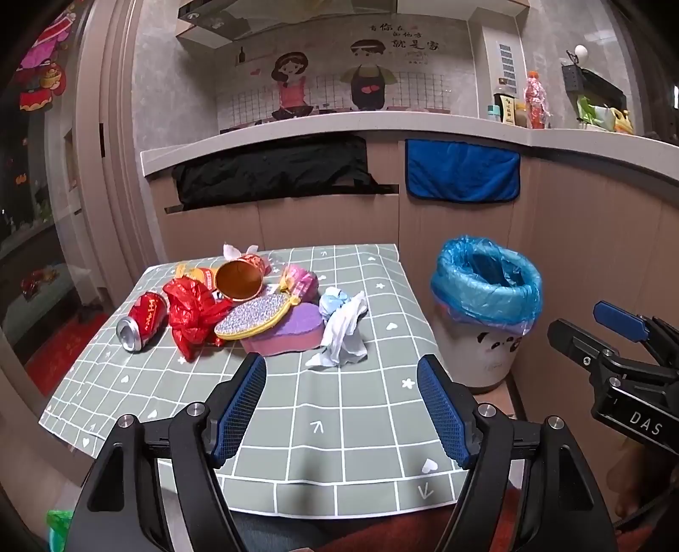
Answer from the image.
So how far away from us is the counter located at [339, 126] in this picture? Approximately 60.5 cm.
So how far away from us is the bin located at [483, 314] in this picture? Approximately 42.2 cm.
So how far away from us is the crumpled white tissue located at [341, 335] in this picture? Approximately 27.4 cm.
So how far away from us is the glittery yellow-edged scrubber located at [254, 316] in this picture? Approximately 30.9 cm.
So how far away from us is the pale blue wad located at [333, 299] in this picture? Approximately 31.1 cm.
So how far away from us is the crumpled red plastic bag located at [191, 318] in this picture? Approximately 28.3 cm.
